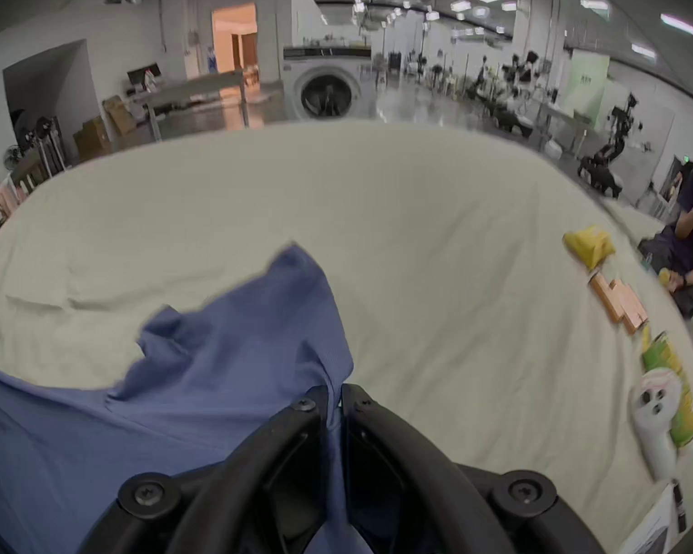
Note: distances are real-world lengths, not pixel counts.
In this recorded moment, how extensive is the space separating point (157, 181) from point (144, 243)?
0.202m

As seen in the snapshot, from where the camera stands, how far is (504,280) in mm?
246

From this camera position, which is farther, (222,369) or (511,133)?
(511,133)

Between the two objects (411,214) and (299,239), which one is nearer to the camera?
(299,239)

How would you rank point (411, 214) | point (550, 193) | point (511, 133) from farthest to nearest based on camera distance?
point (511, 133), point (550, 193), point (411, 214)

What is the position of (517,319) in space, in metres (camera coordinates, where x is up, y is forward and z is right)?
(-0.041, 0.214, 0.166)

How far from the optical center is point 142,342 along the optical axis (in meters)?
0.172

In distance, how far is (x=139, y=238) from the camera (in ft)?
0.882

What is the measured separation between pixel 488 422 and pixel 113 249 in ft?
1.485

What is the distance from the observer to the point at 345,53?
1.238 meters

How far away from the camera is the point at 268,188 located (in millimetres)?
346

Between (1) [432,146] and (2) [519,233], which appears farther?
(1) [432,146]

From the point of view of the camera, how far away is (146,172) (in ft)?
1.365

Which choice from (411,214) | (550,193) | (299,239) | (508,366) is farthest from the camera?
(550,193)

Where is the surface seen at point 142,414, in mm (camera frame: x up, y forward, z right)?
(-120, 157, -177)

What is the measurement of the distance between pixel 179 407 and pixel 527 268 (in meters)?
0.384

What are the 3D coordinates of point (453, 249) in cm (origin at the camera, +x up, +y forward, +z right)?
(3.0, 27.3, 12.0)

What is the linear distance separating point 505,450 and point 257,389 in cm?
19.7

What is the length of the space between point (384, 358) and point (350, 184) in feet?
0.845

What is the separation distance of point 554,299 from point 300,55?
1.835 metres

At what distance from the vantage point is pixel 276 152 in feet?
1.456

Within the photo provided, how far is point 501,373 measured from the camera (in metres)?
0.179

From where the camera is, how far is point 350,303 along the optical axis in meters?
0.222
